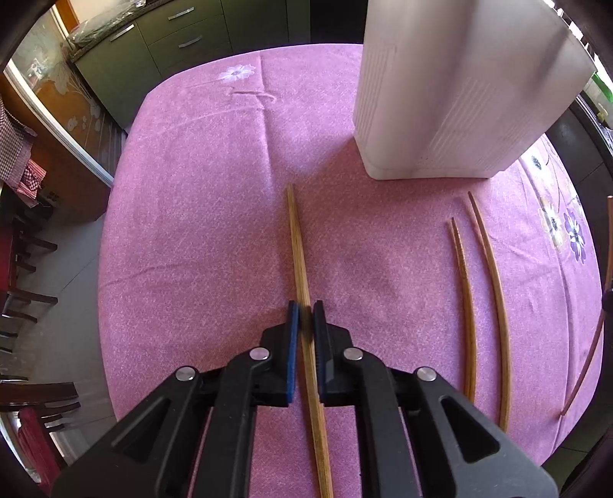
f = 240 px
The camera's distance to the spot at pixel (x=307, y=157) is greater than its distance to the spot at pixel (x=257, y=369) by 9 cm.
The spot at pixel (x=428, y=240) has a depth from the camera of 14 cm.
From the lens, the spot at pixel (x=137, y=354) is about 12 cm away.
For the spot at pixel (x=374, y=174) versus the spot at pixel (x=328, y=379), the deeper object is the spot at pixel (x=374, y=174).
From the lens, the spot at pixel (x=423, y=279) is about 13 cm away.
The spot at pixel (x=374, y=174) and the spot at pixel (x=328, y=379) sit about 13 cm from each other.
